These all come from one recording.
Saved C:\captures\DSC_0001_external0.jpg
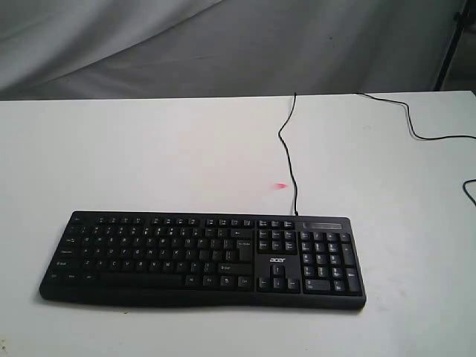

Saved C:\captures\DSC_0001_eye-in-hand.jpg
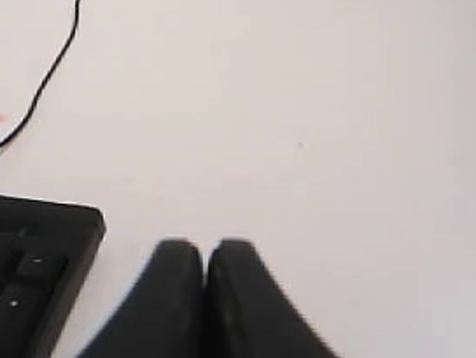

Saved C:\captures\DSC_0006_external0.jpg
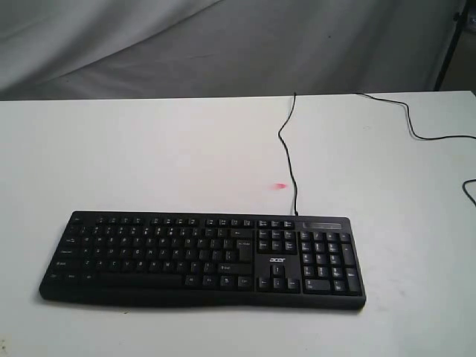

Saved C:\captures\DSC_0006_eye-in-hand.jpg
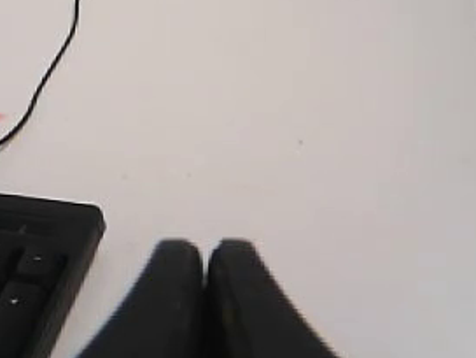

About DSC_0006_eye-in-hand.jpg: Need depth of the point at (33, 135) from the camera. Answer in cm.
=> 45.5
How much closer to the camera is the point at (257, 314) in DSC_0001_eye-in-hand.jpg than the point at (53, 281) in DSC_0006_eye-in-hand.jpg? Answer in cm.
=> 24.3
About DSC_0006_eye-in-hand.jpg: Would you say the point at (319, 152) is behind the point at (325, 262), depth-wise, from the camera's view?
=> yes
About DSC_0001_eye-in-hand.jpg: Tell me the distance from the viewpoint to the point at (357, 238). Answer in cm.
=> 39.6
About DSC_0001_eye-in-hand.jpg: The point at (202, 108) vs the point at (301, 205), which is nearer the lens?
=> point at (301, 205)
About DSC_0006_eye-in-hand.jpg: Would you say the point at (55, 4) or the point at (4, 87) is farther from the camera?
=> point at (55, 4)
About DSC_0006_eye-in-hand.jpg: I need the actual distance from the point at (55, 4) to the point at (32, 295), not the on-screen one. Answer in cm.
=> 29.5
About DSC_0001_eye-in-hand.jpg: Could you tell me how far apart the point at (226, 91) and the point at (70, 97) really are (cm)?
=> 8.9
